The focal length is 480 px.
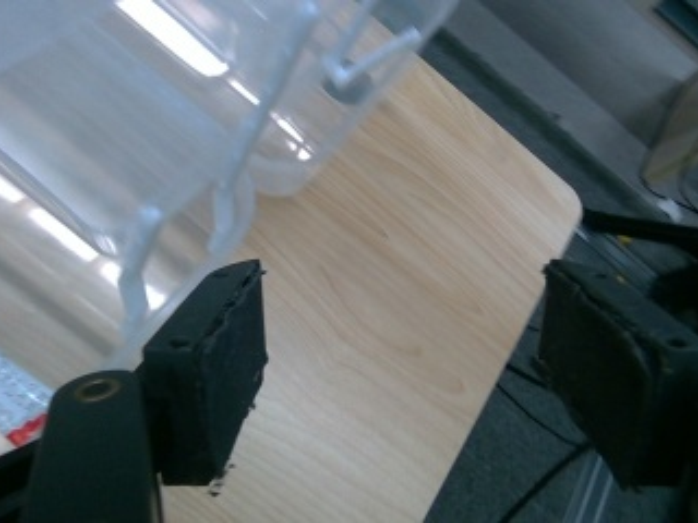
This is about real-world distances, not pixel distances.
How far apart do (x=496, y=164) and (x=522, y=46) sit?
1230 millimetres

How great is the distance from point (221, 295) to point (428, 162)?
355 mm

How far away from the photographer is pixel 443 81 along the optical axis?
45.5 centimetres

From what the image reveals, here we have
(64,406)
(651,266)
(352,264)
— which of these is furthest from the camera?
(651,266)

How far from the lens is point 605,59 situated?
156.1cm

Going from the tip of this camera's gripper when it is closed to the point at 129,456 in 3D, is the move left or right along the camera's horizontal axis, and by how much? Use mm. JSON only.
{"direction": "left", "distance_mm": 37}

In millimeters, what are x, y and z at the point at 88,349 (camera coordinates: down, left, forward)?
(53, 156, 288)

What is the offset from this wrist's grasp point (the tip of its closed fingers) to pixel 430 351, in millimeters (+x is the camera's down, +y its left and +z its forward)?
(62, -49, 243)

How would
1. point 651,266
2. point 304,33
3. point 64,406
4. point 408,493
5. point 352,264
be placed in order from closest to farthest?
point 64,406, point 408,493, point 352,264, point 304,33, point 651,266

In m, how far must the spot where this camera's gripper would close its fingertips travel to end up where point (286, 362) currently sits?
0.224

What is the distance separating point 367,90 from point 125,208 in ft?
0.738

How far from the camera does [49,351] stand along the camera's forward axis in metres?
0.281

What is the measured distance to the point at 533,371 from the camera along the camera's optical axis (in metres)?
1.122

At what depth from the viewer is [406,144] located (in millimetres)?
415

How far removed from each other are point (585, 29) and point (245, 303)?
188.9cm

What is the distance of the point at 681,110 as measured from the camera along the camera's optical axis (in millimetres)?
1376

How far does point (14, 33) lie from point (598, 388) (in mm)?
424

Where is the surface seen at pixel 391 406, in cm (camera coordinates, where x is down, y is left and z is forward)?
(10.2, -3.0, 33.2)

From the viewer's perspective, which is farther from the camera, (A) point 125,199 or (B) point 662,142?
(B) point 662,142

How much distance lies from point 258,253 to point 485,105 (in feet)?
3.899

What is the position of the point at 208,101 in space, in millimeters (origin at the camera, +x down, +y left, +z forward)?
(-124, 109, 370)

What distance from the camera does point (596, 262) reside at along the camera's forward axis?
1.257m

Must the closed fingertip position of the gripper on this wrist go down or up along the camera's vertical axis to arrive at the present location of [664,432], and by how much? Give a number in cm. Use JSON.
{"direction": "down", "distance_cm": 1.8}

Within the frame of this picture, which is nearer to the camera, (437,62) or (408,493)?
(408,493)

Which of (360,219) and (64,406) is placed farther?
(360,219)

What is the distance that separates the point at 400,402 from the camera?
33.5cm

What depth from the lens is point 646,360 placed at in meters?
0.066
